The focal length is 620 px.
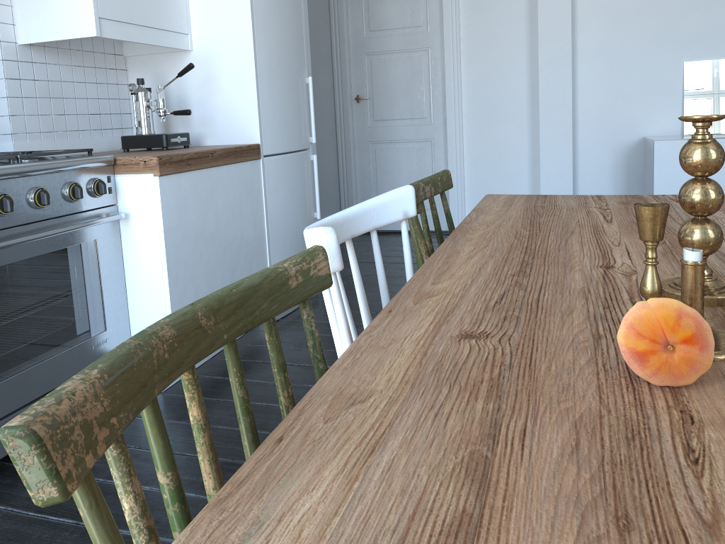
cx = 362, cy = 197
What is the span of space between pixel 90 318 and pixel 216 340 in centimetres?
175

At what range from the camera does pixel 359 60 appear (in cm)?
510

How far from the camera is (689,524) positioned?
39 cm

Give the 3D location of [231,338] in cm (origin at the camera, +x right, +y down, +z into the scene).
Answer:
(-13, 14, 62)

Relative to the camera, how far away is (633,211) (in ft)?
5.07

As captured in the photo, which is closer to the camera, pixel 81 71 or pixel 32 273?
pixel 32 273

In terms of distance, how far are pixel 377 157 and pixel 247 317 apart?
4560 millimetres

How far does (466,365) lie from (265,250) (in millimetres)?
2393

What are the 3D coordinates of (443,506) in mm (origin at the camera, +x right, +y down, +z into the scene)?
(55, 209, 422)

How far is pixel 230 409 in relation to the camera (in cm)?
216

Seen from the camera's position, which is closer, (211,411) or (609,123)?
(211,411)

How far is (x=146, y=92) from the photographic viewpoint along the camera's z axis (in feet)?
9.05

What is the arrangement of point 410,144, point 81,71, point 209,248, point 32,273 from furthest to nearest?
1. point 410,144
2. point 81,71
3. point 209,248
4. point 32,273

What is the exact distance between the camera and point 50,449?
1.10ft

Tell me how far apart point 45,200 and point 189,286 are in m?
0.65

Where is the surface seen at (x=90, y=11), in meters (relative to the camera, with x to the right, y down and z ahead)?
(-1.03, -0.70, 2.35)

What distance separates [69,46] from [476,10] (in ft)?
9.90

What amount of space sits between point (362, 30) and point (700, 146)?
4.46m

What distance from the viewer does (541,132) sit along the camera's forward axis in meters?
4.50

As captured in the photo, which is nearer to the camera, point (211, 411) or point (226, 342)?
point (226, 342)

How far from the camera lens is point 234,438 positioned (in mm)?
1958

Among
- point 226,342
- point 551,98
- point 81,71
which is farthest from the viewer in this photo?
point 551,98

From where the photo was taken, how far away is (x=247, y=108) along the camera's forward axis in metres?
2.92
